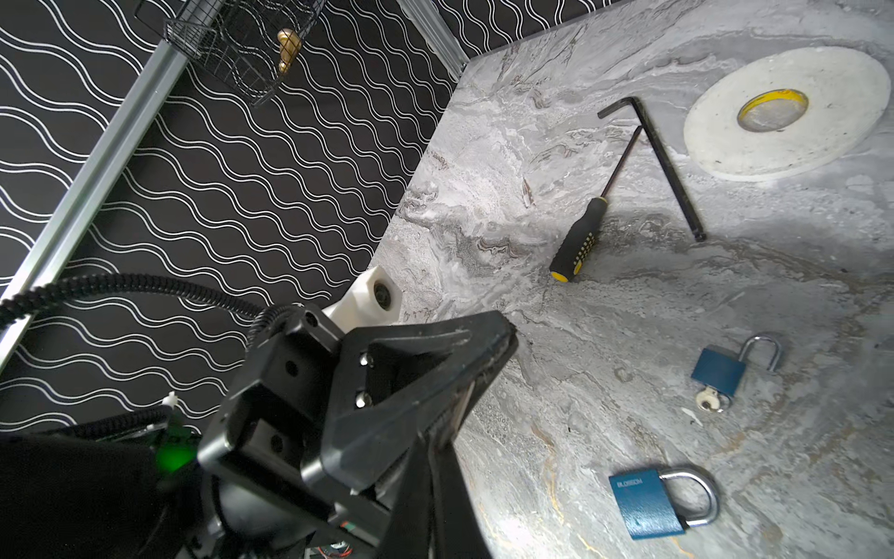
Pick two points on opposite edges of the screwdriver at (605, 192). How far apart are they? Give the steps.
Actual size ≈ 19.5 cm
Edge pixels: (558, 280), (642, 126)
Apparent size = √((642 - 558)² + (280 - 126)²) = 175 px
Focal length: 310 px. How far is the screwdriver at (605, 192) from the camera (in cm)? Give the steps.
Depth = focal length · actual size / apparent size = 310 · 19.5 / 175 = 34.5 cm
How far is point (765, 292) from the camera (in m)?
0.236
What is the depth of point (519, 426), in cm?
31.5
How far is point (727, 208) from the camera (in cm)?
27.1
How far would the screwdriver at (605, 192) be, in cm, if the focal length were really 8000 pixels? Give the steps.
Depth = focal length · actual size / apparent size = 8000 · 19.5 / 175 = 891.4 cm
